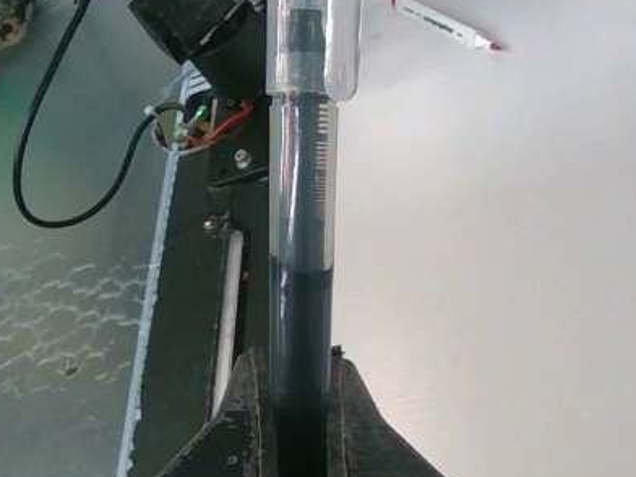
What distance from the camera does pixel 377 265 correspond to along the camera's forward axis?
43.4 centimetres

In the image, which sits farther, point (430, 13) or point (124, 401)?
point (430, 13)

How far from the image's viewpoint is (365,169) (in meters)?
0.480

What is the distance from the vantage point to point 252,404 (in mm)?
108

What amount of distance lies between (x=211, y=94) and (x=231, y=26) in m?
0.092

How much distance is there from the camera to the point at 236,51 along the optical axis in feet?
1.699

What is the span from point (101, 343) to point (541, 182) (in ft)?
1.054

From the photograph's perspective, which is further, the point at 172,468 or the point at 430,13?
the point at 430,13

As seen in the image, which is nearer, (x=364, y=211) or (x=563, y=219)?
(x=563, y=219)

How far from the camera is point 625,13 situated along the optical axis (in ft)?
1.468

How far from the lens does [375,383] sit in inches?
15.40

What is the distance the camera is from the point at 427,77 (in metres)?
0.498

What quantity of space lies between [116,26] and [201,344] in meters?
0.422

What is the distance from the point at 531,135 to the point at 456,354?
0.147 m

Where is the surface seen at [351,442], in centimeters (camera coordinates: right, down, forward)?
(0.5, 2.9, 9.6)

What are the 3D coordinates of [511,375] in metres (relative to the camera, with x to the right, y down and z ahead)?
(0.100, 0.071, 0.359)

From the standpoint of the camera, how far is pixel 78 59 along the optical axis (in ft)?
2.427

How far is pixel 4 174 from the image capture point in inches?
27.25

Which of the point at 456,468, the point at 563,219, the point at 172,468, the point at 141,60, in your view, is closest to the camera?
the point at 172,468

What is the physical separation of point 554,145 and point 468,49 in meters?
0.111

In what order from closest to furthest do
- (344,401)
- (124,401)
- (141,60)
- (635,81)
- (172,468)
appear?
1. (172,468)
2. (344,401)
3. (635,81)
4. (124,401)
5. (141,60)

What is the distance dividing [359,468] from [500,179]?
0.360 meters

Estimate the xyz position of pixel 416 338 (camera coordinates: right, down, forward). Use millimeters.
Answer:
(55, 57, 395)
